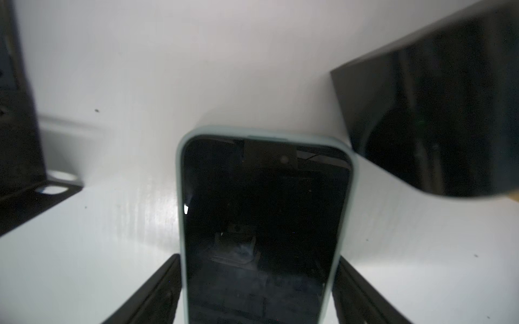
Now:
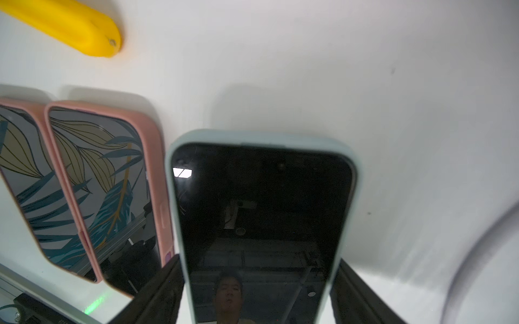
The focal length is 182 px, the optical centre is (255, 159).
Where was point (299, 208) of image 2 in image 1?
moved
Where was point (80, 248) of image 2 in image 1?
out of view
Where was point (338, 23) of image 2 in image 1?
[105, 289]
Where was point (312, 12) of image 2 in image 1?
[89, 284]
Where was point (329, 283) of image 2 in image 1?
on the gripper
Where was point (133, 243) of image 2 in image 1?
out of view
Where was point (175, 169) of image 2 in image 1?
moved
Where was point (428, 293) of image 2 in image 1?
out of view
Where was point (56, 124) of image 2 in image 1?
out of view
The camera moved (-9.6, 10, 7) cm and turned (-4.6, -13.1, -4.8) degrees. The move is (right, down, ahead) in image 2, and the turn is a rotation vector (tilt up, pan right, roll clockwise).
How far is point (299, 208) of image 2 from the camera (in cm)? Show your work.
In image 1: it moved, so can't triangulate
Estimated depth ~ 7.5 cm
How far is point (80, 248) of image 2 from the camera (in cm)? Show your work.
In image 1: out of view, so can't triangulate
Estimated depth ~ 15.0 cm
